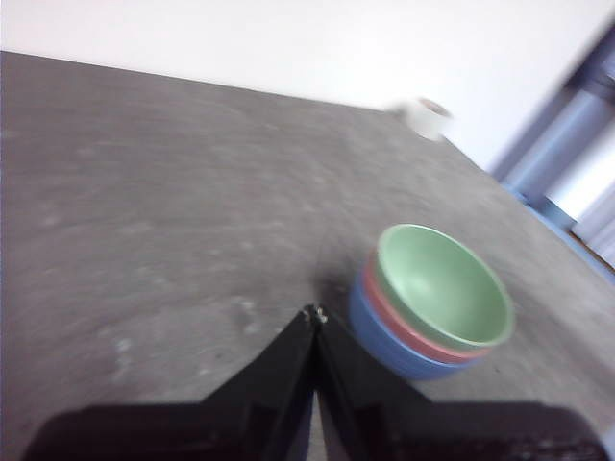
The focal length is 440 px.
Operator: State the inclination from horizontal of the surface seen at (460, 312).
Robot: 70°
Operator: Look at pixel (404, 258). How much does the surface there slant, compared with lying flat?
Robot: 79°
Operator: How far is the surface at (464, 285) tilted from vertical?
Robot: 10°
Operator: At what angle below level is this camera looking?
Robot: 35°
